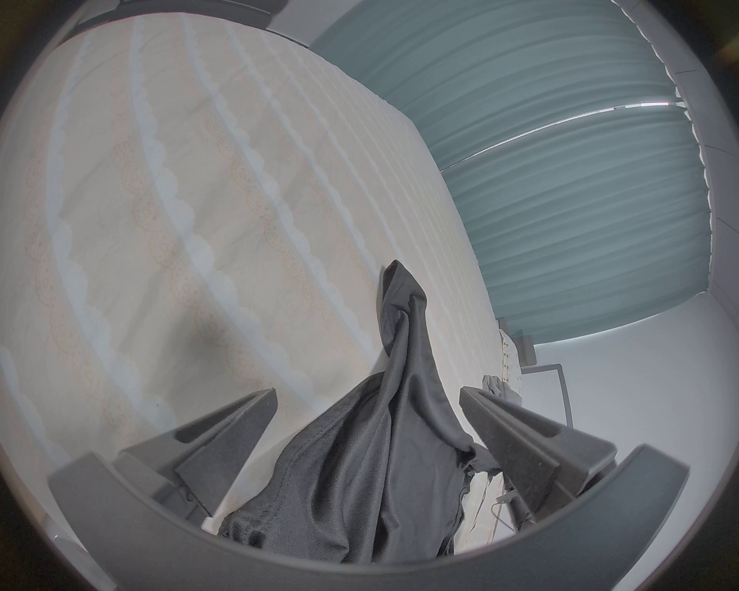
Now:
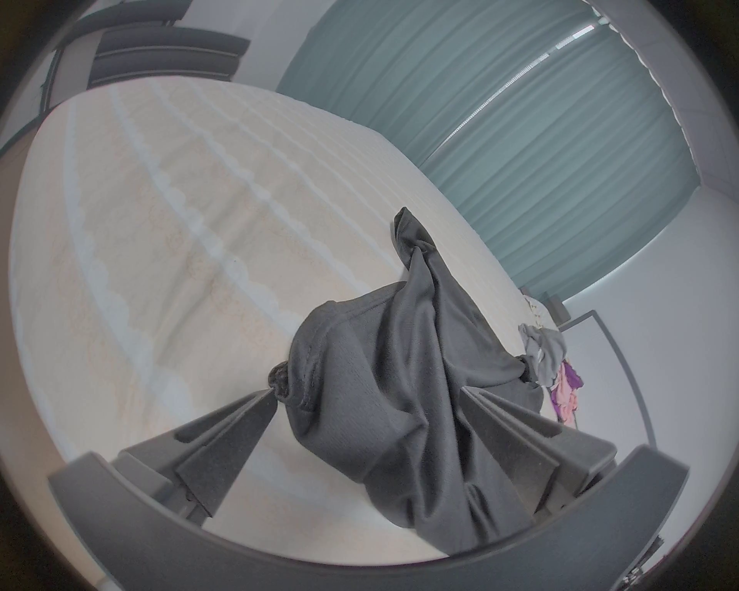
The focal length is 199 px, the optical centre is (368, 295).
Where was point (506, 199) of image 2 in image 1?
[517, 232]
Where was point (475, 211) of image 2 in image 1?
[482, 232]
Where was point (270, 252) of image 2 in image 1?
[203, 378]
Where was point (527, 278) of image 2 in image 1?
[509, 312]
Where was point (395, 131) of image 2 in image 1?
[429, 123]
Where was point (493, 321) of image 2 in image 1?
[460, 383]
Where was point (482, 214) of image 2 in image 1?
[489, 238]
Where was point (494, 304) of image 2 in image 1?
[468, 359]
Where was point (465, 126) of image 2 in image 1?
[503, 144]
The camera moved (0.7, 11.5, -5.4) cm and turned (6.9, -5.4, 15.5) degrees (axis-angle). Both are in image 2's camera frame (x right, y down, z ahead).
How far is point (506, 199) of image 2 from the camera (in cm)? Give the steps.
Match in image 1: (517, 232)
Lens distortion: too large to triangulate
Depth by eye ≈ 121.5 cm
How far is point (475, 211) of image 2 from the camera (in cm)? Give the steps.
Match in image 1: (482, 232)
Lens distortion: too large to triangulate
Depth by eye ≈ 136.0 cm
